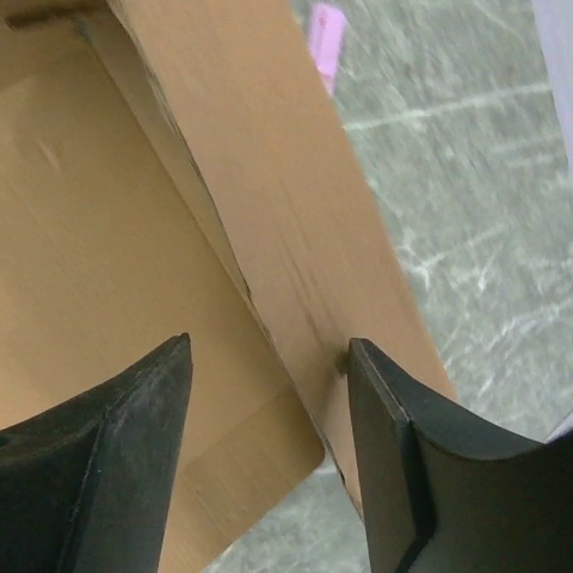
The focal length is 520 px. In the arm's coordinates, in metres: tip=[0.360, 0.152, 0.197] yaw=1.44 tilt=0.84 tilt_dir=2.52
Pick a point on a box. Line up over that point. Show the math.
Box: at (71, 190)
Going straight down, the gripper lands at: (138, 273)
Error right in the image ≈ -0.035 m
Error up in the image ≈ 0.049 m
Image right, in the arm's axes = (cos(yaw), sin(yaw)) = (cos(1.44), sin(1.44)) = (0.130, 0.991)
Image up, in the arm's axes = (-sin(yaw), cos(yaw)) = (-0.991, 0.130)
Move = error right × image right + error up × image up = -0.035 × (0.130, 0.991) + 0.049 × (-0.991, 0.130) = (-0.053, -0.028) m
Goal = tip + move = (0.360, 0.152) + (-0.053, -0.028) = (0.307, 0.124) m
Distance to move = √((-0.053)² + (-0.028)²) = 0.060 m
Lined up to begin with (within 0.02 m)? 0.060 ≥ 0.02, so no
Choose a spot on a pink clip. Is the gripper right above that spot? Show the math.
Pink clip: at (320, 29)
Going straight down, the gripper lands at: (138, 273)
Error right in the image ≈ 0.117 m
Error up in the image ≈ 0.152 m
Image right, in the arm's axes = (cos(yaw), sin(yaw)) = (cos(1.44), sin(1.44)) = (0.130, 0.991)
Image up, in the arm's axes = (-sin(yaw), cos(yaw)) = (-0.991, 0.130)
Move = error right × image right + error up × image up = 0.117 × (0.130, 0.991) + 0.152 × (-0.991, 0.130) = (-0.135, 0.136) m
Goal = tip + move = (0.360, 0.152) + (-0.135, 0.136) = (0.225, 0.288) m
Distance to move = √((-0.135)² + 0.136²) = 0.192 m
Lined up (within 0.02 m)? 0.192 ≥ 0.02, so no
